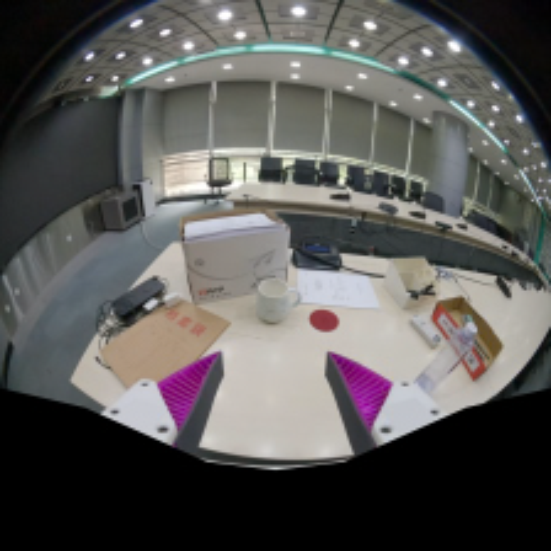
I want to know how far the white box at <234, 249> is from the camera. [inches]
Depth: 23.3 in.
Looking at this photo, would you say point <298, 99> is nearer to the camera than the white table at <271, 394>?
No
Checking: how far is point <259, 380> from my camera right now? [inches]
17.6 in from the camera.
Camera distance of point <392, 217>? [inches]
It's about 70.7 in away.
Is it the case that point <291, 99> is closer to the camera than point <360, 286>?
No
